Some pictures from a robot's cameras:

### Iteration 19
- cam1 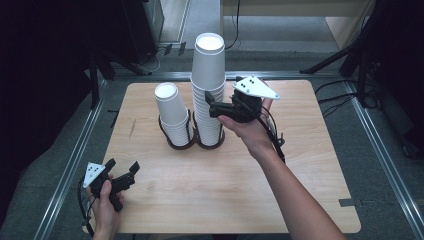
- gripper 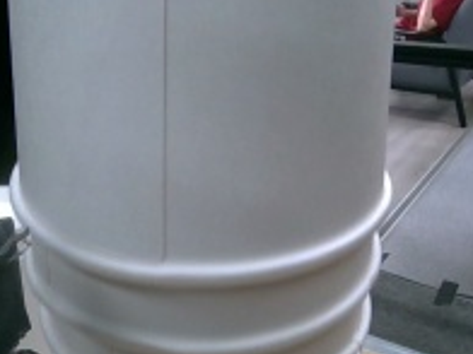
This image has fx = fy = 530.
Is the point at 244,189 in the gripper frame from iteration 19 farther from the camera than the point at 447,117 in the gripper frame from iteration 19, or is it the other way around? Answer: the point at 447,117 in the gripper frame from iteration 19

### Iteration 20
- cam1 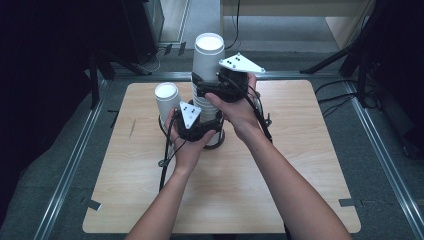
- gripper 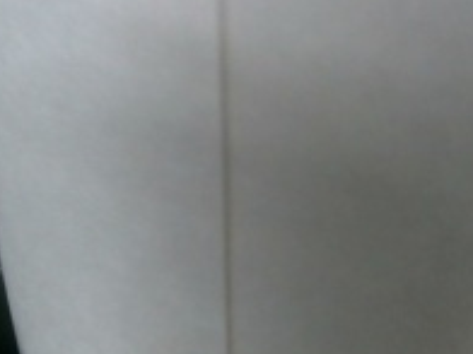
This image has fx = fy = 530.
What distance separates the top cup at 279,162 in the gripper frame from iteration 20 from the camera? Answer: 46 millimeters
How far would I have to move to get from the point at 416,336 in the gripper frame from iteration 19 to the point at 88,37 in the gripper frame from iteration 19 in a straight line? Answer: 1554 millimeters
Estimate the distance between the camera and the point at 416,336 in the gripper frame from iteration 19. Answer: 1468 millimeters
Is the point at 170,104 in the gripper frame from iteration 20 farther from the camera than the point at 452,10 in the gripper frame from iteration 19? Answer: nope
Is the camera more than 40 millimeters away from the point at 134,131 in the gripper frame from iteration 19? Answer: yep
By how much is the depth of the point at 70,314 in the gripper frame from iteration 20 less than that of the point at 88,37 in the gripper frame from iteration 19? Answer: 32 millimeters
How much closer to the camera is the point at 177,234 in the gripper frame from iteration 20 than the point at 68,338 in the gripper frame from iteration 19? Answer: 64 millimeters
